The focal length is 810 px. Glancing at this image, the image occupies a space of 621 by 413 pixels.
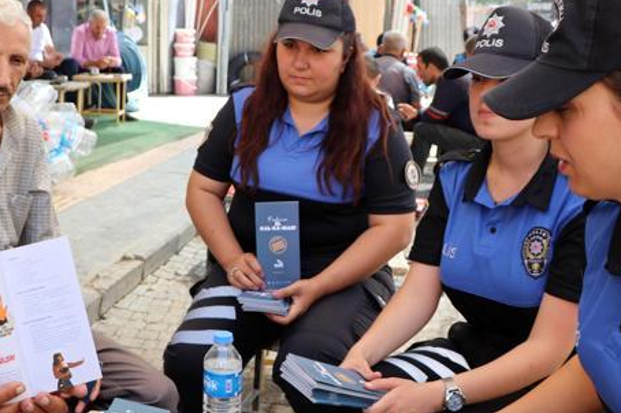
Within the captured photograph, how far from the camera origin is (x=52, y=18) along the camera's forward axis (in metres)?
10.9

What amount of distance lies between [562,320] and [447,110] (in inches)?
206

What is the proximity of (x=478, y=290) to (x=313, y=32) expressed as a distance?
3.86 ft

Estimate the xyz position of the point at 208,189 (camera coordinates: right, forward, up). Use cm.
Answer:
(-43, 338, 7)

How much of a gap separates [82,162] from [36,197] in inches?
237

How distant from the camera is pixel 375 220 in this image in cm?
325

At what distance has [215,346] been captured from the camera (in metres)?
2.46

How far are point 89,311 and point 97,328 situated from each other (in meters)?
0.12

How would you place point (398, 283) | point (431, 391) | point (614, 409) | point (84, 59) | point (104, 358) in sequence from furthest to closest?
point (84, 59), point (398, 283), point (104, 358), point (431, 391), point (614, 409)

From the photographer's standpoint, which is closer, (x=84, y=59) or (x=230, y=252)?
(x=230, y=252)

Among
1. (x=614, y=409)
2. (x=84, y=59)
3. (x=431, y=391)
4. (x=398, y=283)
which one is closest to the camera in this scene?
(x=614, y=409)

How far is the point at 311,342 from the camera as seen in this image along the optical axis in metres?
2.90

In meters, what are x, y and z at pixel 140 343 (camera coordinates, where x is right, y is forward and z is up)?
(-0.99, 4.64, -0.80)

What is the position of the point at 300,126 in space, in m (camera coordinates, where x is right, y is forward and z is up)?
(-0.04, 3.25, 0.32)

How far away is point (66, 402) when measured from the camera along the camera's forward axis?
7.30ft

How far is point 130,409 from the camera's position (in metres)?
2.24

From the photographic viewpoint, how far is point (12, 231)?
2978mm

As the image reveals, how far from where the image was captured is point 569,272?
2.42m

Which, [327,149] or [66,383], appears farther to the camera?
[327,149]

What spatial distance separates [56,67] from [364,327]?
9.17 metres

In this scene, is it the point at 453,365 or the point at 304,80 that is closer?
the point at 453,365

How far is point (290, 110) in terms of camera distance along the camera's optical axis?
330cm

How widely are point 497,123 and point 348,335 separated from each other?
0.95 metres
